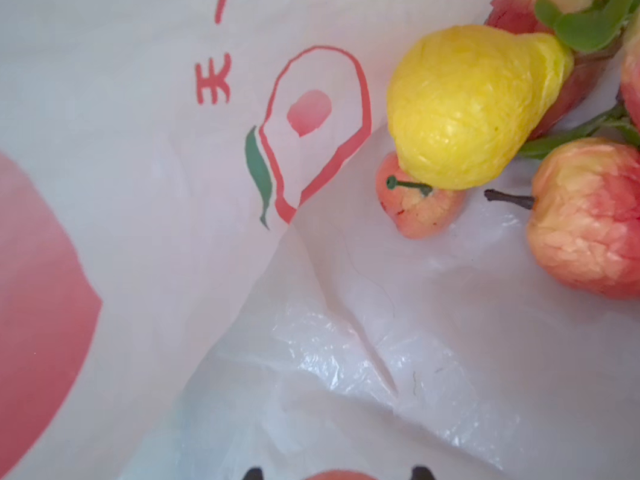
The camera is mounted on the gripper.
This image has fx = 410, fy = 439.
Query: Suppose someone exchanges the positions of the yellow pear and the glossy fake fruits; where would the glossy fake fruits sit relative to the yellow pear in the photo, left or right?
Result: left
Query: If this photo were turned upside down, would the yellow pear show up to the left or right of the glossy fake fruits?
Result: right
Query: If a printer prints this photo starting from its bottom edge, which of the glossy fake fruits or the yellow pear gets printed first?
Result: the glossy fake fruits
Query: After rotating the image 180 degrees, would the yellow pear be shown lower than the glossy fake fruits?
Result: yes
